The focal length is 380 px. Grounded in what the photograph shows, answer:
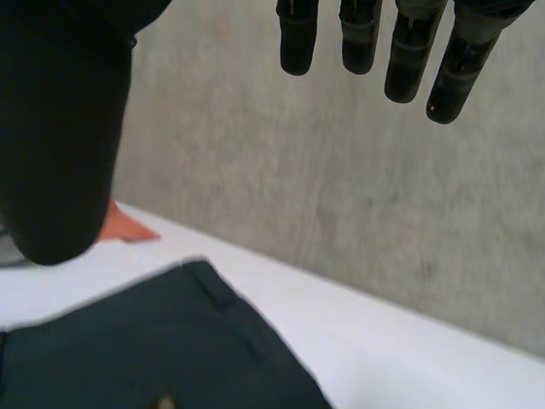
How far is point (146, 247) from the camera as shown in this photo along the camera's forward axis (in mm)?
656

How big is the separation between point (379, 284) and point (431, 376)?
21.1 centimetres

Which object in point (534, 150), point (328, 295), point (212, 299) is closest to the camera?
point (212, 299)

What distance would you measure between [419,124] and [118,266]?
1.610ft

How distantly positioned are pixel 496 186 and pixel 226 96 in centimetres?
49.4

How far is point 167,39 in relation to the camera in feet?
2.658

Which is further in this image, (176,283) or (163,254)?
(163,254)

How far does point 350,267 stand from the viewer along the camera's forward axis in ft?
2.118

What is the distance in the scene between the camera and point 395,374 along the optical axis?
412 millimetres

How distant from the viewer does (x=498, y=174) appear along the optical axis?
1.709ft

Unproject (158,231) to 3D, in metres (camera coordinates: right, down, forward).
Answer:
(-0.223, 0.054, 0.759)

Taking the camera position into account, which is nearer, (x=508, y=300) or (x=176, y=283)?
(x=176, y=283)

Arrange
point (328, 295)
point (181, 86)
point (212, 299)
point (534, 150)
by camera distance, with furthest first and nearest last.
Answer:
point (181, 86), point (328, 295), point (534, 150), point (212, 299)

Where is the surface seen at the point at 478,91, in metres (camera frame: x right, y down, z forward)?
(0.288, -0.158, 0.525)

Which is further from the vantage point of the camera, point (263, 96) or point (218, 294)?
point (263, 96)

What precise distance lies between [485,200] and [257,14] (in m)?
0.499

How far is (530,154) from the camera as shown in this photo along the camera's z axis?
0.500 m

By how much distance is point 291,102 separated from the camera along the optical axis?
676mm

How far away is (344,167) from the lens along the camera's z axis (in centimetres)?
63.7

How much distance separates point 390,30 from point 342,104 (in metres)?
0.129

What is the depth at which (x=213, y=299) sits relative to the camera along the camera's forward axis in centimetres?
28.6

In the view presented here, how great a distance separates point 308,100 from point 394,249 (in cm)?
28.8

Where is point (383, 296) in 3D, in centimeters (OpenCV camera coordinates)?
(18.2, 15.1, 62.0)
